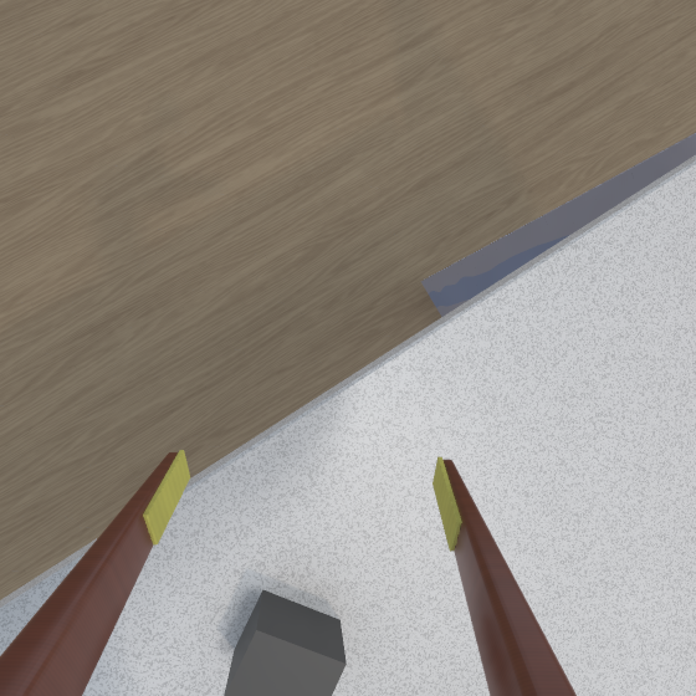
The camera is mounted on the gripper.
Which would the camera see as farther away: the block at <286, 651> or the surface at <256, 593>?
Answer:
surface at <256, 593>
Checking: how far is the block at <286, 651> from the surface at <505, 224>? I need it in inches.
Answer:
50.6
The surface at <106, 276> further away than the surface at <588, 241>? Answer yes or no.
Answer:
yes
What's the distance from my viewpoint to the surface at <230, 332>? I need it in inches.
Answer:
43.1
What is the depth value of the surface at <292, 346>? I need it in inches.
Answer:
44.0
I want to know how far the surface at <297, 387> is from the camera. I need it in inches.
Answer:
44.2
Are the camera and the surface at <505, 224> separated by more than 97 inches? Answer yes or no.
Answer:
no
